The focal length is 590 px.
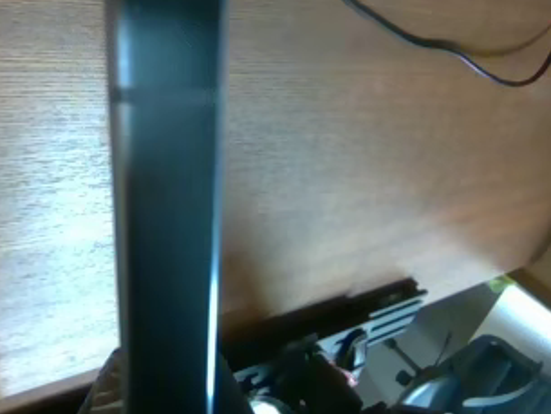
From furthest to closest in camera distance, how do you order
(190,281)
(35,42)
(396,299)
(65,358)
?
(396,299), (65,358), (35,42), (190,281)

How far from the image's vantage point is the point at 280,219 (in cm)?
43.8

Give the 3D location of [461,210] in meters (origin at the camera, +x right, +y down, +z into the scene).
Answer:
(0.186, 0.002, 0.641)

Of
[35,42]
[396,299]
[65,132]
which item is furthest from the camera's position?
[396,299]

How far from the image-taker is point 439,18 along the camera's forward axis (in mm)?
411

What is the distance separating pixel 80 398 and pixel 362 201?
267 millimetres

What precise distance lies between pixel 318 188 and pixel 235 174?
9.1 centimetres

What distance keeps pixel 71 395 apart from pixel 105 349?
0.045 m

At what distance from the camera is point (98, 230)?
325 mm

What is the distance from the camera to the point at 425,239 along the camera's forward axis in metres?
0.626

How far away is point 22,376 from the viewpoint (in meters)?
0.360

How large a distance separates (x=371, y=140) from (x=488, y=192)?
25.7 cm

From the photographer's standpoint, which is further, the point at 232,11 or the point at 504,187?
the point at 504,187

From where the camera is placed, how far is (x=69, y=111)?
0.264 m

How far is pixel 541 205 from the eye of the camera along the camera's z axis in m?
0.788

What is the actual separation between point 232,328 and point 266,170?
0.536 ft

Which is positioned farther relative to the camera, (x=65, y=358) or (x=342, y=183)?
(x=342, y=183)

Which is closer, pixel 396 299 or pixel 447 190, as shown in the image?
pixel 447 190

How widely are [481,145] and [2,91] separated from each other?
0.453 m

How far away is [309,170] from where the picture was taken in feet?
1.385

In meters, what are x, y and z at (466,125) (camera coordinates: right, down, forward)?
(0.160, -0.070, 0.532)

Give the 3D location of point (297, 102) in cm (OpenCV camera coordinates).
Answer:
(1.2, -6.5, 36.8)

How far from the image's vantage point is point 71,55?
24.7 centimetres
